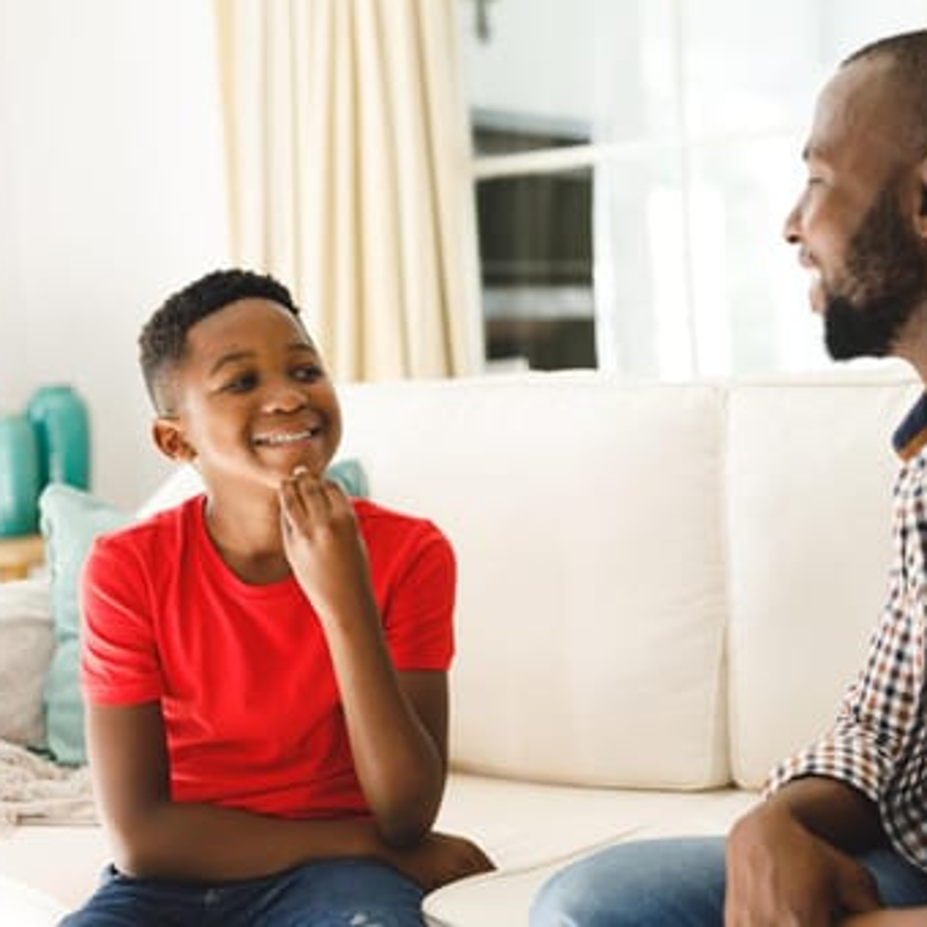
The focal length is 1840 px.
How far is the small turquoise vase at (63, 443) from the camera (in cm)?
374.9
